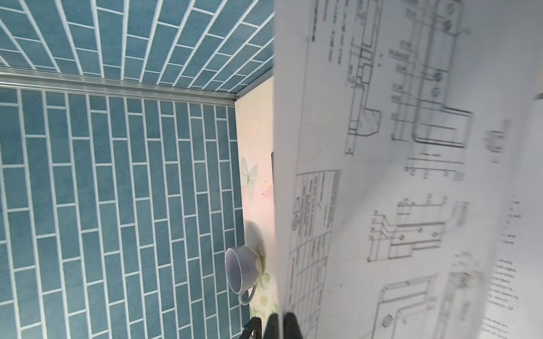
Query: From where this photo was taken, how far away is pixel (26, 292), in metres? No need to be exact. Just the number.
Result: 0.56
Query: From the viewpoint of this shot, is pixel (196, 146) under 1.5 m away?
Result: Yes
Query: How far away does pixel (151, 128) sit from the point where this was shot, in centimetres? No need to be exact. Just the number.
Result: 71
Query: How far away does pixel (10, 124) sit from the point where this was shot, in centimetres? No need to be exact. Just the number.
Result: 57
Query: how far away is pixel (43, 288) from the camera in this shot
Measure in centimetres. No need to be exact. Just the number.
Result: 58
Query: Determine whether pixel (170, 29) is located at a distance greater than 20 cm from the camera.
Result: Yes
